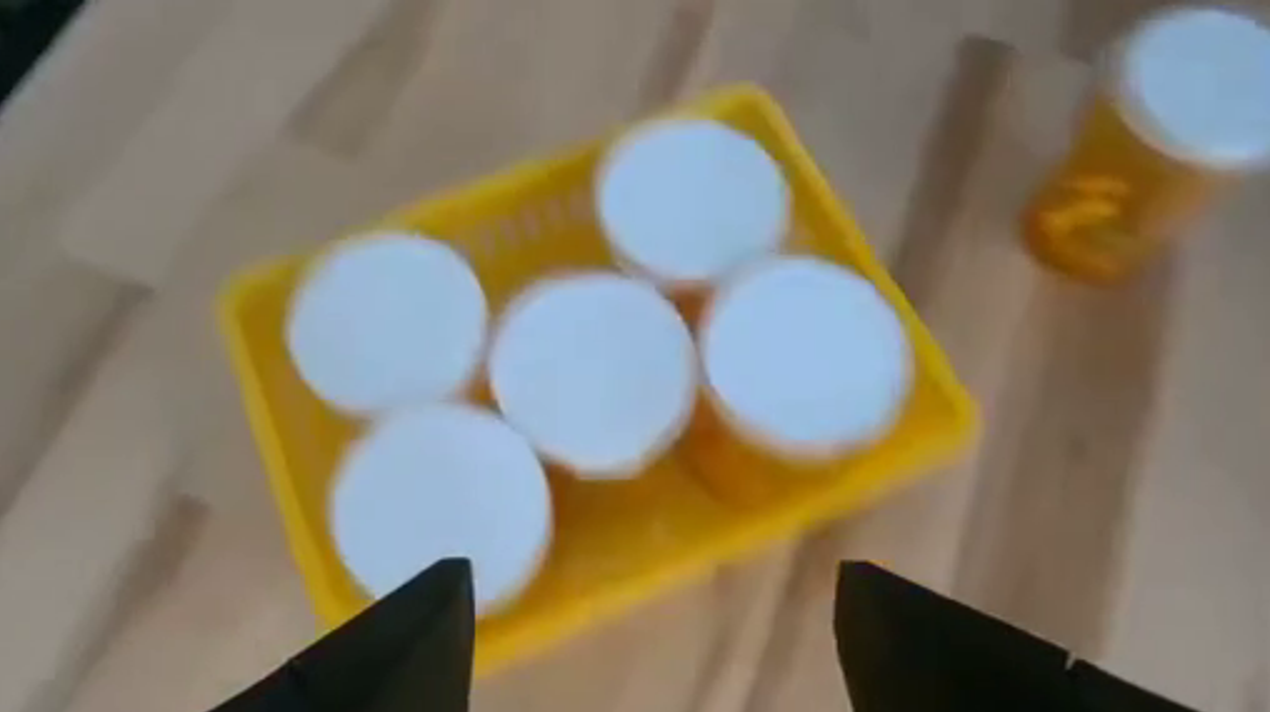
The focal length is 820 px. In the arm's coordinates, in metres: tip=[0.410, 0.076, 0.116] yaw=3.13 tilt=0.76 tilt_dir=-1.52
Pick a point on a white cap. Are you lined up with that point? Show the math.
White cap: pixel (388, 303)
Where the gripper would land if it went straight down: (653, 691)
Gap right in the picture ≈ -0.060 m
Gap up in the picture ≈ 0.077 m
Picture right, in the arm's axes = (cos(yaw), sin(yaw)) = (cos(3.13), sin(3.13)) = (-1.000, 0.012)
Picture up, in the arm's axes = (-sin(yaw), cos(yaw)) = (-0.012, -1.000)
Move = gap right × picture right + gap up × picture up = -0.060 × (-1.000, 0.012) + 0.077 × (-0.012, -1.000) = (0.059, -0.078) m
Goal = tip + move = (0.410, 0.076) + (0.059, -0.078) = (0.469, -0.002) m
Distance to move = √(0.059² + (-0.078)²) = 0.098 m
Lined up (within 0.02 m)? 0.098 ≥ 0.02, so no
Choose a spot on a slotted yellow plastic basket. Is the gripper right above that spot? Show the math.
Slotted yellow plastic basket: pixel (643, 535)
Where the gripper would land if it went straight down: (653, 691)
Gap right in the picture ≈ -0.003 m
Gap up in the picture ≈ 0.028 m
Picture right, in the arm's axes = (cos(yaw), sin(yaw)) = (cos(3.13), sin(3.13)) = (-1.000, 0.012)
Picture up, in the arm's axes = (-sin(yaw), cos(yaw)) = (-0.012, -1.000)
Move = gap right × picture right + gap up × picture up = -0.003 × (-1.000, 0.012) + 0.028 × (-0.012, -1.000) = (0.003, -0.028) m
Goal = tip + move = (0.410, 0.076) + (0.003, -0.028) = (0.413, 0.048) m
Distance to move = √(0.003² + (-0.028)²) = 0.028 m
Lined up (within 0.02 m)? 0.028 ≥ 0.02, so no
